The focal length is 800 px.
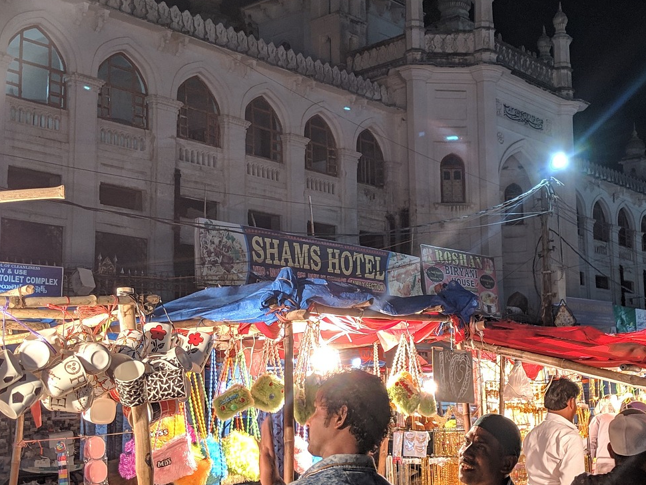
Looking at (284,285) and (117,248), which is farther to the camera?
(117,248)

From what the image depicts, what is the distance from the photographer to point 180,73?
58.8 ft

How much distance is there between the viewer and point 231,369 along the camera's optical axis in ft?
21.3

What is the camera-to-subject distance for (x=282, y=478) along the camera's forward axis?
5.41 meters

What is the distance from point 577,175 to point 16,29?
56.6 feet

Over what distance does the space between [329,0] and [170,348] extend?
68.3 feet

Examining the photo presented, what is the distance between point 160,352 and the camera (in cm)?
472

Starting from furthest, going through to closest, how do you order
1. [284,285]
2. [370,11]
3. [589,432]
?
1. [370,11]
2. [589,432]
3. [284,285]

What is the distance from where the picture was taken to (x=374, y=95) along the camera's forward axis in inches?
862

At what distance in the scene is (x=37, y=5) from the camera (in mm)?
15763

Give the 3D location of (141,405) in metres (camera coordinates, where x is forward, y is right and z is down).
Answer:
(4.16, -0.89, 0.82)

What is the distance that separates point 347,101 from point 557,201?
743cm

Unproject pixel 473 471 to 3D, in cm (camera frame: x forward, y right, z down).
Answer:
(304, 58, 88)

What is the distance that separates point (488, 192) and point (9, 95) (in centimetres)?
1213

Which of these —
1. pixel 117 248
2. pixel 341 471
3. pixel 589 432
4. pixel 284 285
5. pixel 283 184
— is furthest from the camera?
pixel 283 184

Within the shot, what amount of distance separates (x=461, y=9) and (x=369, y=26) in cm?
327

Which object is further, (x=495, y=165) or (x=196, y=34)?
(x=495, y=165)

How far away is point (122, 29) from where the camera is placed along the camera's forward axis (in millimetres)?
17076

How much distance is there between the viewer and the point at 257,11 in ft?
86.0

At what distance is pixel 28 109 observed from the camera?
15.6 meters

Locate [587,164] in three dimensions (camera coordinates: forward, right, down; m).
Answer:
(27.48, 9.32, -2.77)

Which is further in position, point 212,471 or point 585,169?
point 585,169

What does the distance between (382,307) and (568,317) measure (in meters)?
15.6
